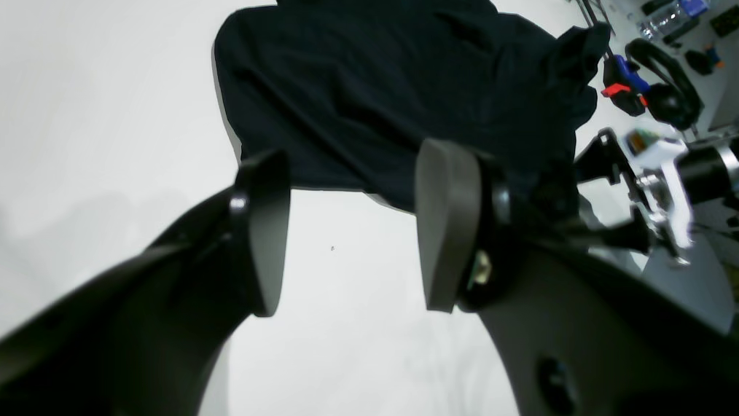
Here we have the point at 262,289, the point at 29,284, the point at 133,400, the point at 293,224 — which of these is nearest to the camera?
the point at 133,400

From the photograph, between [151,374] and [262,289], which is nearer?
[151,374]

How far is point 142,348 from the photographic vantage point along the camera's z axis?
2.45 inches

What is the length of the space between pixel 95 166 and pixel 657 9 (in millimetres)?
1150

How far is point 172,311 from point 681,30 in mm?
1201

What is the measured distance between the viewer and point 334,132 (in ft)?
1.234

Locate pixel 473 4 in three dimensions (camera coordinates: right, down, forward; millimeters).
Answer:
(146, -286, 550)

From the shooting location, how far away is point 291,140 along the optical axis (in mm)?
359

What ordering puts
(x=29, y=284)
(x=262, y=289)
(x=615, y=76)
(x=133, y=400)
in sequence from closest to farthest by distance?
(x=133, y=400), (x=262, y=289), (x=29, y=284), (x=615, y=76)

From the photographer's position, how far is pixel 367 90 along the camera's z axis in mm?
404

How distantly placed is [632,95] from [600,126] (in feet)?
0.445

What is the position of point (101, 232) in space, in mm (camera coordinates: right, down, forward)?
(-189, 17, 275)

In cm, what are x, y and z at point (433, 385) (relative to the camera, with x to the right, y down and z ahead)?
(5.7, 15.7, 35.5)

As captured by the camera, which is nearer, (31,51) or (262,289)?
(262,289)

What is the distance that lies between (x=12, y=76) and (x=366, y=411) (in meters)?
0.369

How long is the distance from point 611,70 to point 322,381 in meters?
0.736

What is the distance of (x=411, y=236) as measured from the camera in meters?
0.392

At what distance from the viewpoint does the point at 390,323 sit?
13.95 inches

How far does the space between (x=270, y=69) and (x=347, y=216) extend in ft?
0.509

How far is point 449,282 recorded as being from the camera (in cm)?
9.4

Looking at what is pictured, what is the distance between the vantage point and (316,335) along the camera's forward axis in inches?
12.69

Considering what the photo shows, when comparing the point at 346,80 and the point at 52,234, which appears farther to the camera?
the point at 346,80

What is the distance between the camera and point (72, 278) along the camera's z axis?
260 millimetres
